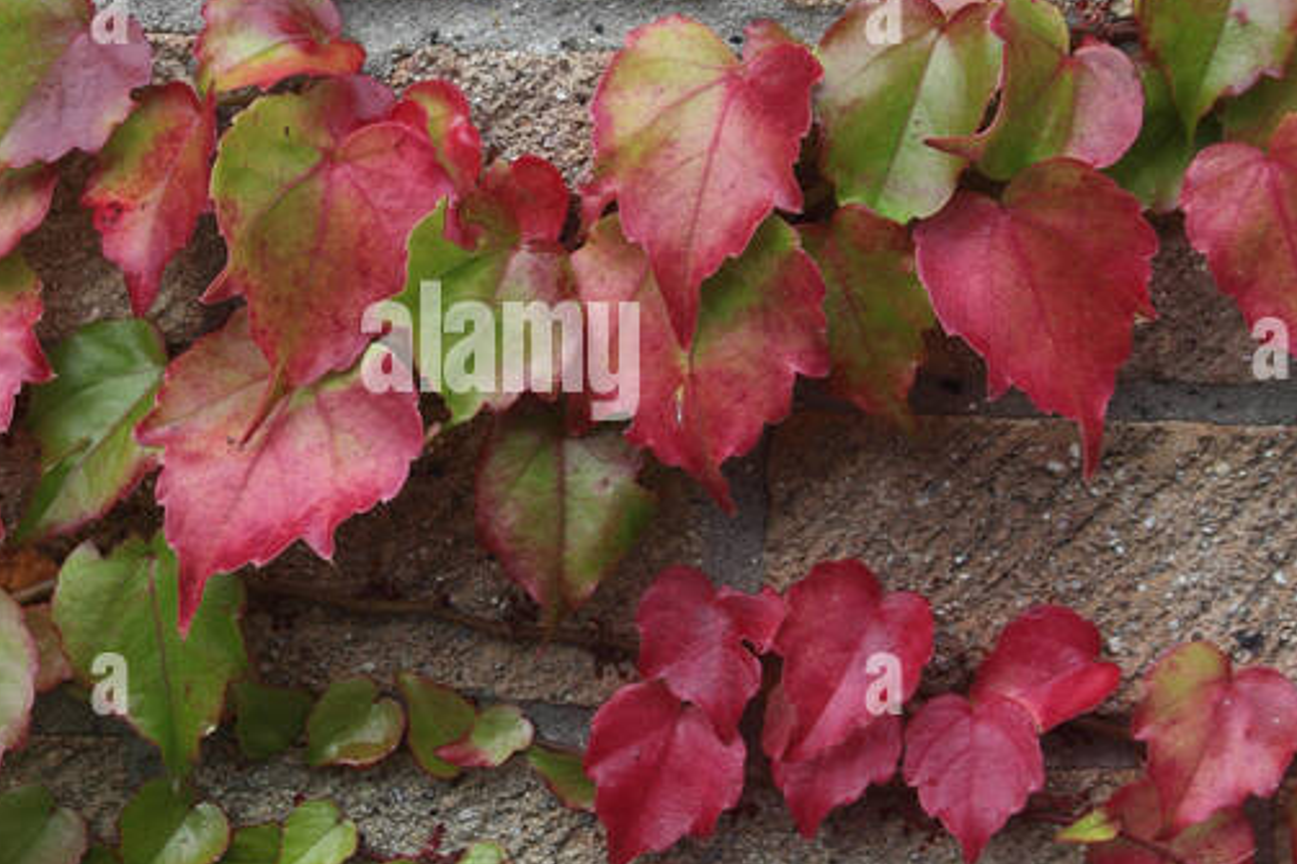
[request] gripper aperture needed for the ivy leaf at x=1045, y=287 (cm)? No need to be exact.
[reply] 4 cm
